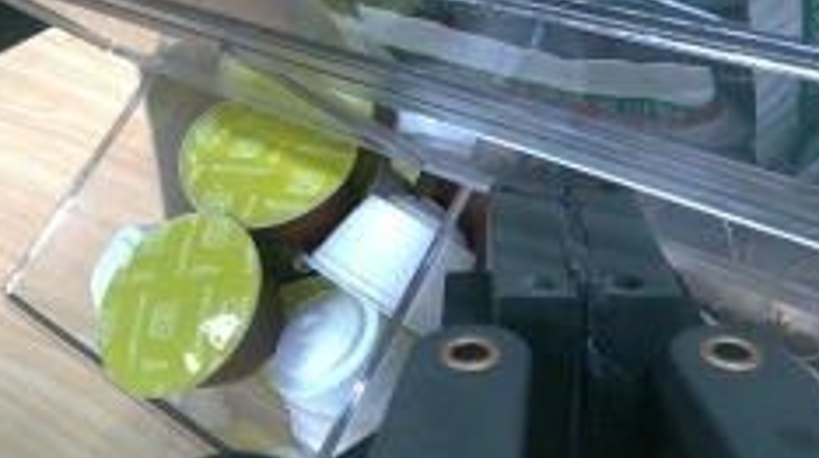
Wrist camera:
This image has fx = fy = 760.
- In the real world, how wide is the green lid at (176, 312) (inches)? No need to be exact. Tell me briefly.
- Width-wise, the green lid at (176, 312) comes in at 2 inches.
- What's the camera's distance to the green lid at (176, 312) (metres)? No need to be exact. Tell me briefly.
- The distance between the lens and the green lid at (176, 312) is 0.21 metres.
